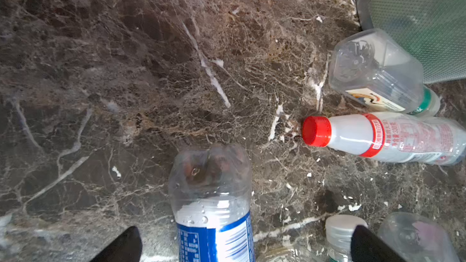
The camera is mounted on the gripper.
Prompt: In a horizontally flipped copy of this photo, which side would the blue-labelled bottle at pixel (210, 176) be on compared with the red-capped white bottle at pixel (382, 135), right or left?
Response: right

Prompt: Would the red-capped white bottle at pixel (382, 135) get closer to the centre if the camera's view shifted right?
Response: yes

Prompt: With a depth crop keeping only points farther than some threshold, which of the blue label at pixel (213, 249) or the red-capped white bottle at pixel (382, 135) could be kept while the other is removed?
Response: the red-capped white bottle

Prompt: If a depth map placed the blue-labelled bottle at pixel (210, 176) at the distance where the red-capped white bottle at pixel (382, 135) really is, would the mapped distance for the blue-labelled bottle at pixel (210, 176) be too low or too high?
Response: too high

